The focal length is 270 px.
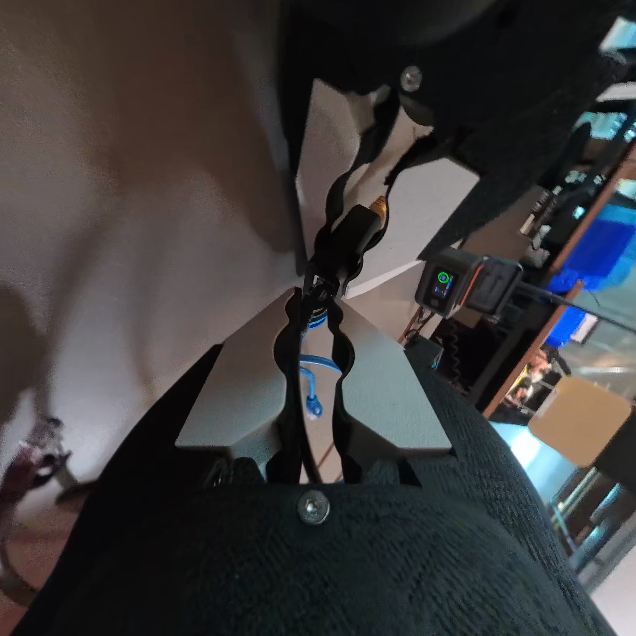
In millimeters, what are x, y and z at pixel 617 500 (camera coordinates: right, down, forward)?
(2883, 1770, 2636)

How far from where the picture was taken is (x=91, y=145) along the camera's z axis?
8.5 centimetres

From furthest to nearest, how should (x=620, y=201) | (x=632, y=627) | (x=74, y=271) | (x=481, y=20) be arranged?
(x=632, y=627)
(x=620, y=201)
(x=74, y=271)
(x=481, y=20)

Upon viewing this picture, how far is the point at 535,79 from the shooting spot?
6.7 centimetres

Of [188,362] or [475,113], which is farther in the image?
[188,362]

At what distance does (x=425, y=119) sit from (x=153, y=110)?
0.332 feet

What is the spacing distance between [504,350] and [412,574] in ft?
5.50

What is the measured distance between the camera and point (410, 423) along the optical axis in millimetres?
69

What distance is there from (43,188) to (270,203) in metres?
0.09

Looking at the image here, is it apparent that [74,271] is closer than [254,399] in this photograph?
No

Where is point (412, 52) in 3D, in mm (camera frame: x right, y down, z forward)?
(26, -72, 75)

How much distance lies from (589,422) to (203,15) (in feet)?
5.64

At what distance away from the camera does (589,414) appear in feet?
3.90

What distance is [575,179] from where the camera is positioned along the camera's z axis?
209.1cm

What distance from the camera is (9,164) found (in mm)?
76

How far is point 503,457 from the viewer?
6.2 centimetres

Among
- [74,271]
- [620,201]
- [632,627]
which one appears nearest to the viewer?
[74,271]

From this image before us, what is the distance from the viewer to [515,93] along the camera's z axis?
0.07 meters

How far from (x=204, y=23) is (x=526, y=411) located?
1.72 m

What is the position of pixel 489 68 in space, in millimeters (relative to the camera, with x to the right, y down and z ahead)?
(43, -63, 69)

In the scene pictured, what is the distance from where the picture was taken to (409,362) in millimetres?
88

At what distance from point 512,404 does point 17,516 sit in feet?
5.67
